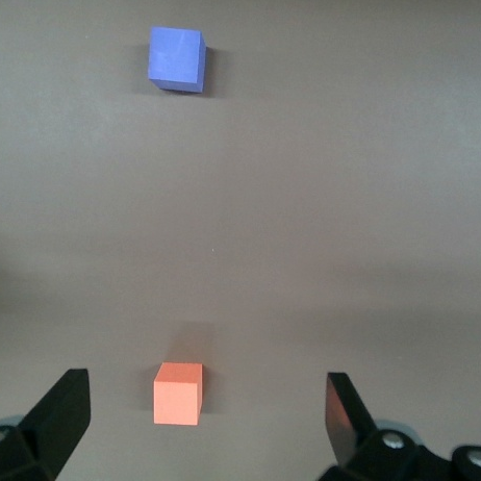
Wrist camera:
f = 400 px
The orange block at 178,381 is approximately 0.06 metres in width.
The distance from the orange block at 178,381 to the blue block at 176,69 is 0.41 metres.
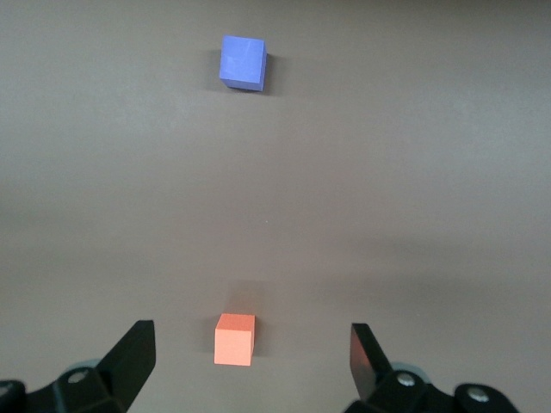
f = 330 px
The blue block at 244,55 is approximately 0.07 metres in width.
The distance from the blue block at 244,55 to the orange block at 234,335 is 0.44 metres.
